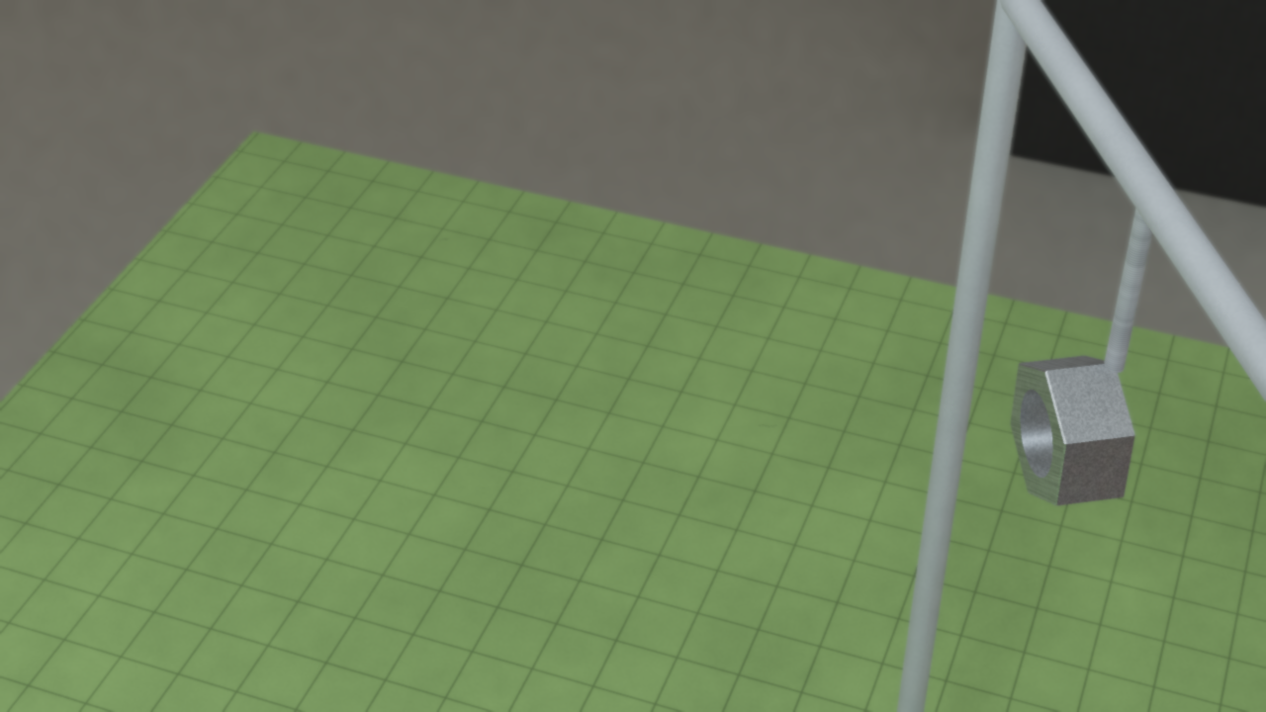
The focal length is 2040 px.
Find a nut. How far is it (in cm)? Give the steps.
Location: (1071, 430)
Endpoints: (1063, 358), (1081, 502)
Size in pixels = √((1081 − 1063)² + (502 − 358)²) = 145 px
Actual size ≈ 2.7 cm
Depth = focal length × actual size ÷ size in pixels = 2040 × 2.7 ÷ 145 = 38.0 cm
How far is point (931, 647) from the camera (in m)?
0.526
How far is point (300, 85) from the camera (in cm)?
237.3
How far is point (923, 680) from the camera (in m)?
0.534
